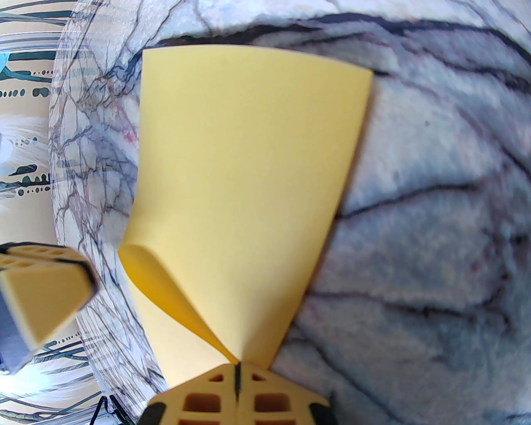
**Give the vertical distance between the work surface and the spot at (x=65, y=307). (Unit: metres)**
approximately 0.049 m

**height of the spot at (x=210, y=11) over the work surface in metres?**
approximately 0.000 m

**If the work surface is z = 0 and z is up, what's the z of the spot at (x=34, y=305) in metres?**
approximately 0.063 m

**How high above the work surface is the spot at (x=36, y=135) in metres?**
approximately 0.024 m

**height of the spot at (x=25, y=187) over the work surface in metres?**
approximately 0.054 m

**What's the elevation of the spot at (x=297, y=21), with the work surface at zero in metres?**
approximately 0.000 m

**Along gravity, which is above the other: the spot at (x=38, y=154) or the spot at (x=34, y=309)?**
the spot at (x=34, y=309)

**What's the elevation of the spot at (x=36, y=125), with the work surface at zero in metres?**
approximately 0.025 m

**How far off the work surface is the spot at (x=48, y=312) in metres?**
approximately 0.057 m

